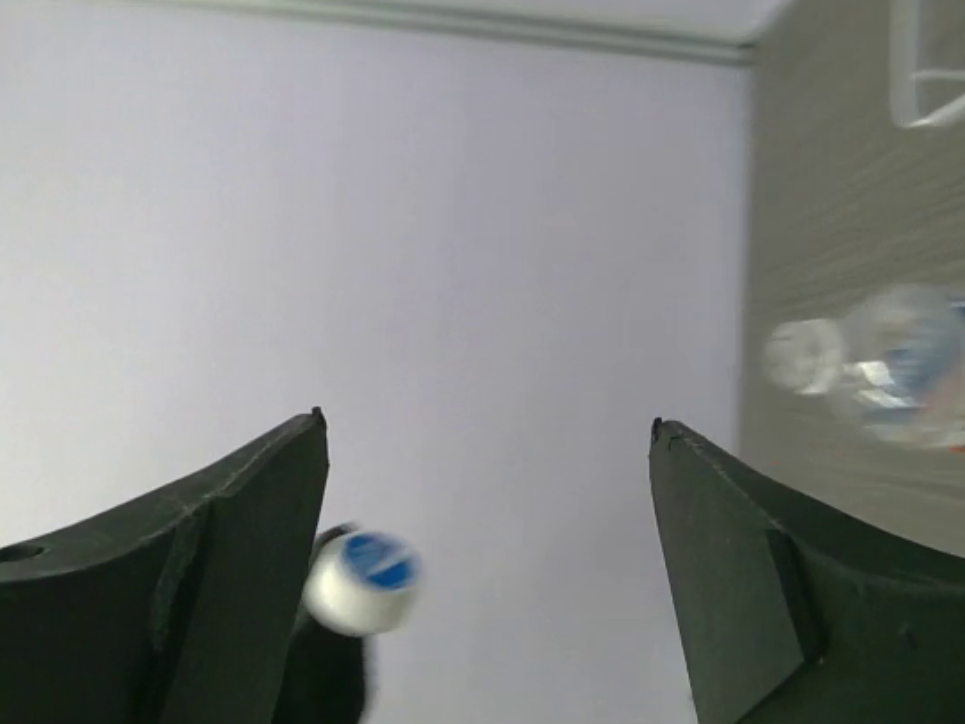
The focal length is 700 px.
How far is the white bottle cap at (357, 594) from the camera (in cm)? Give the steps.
Real size ≈ 3.1 cm
Opposite edges: (342, 634), (382, 534)
Size in the image = sqrt((382 - 342)^2 + (634 - 534)^2) = 108 px
Distance = focal length * real size / size in the image = 700 * 3.1 / 108 = 20.1 cm
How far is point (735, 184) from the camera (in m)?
0.829
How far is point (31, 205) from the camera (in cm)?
80.0
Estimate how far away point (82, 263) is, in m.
0.801
